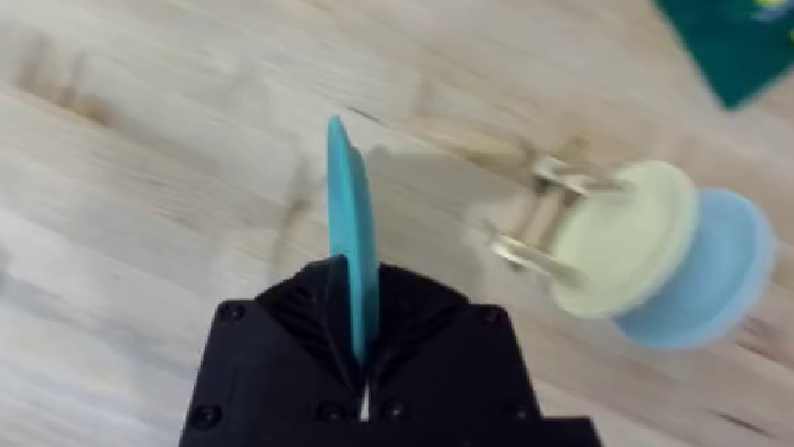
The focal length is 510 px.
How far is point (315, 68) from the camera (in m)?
0.387
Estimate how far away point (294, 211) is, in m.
0.397
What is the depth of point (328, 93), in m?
0.389
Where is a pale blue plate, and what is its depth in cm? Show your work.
Location: (705, 299)
Edges: (660, 348), (756, 205)
Size in pixels = √((756 - 660)² + (348 - 205)²) = 172 px
Actual size ≈ 10.3 cm
Depth = focal length × actual size / size in pixels = 510 × 10.3 / 172 = 30.5 cm
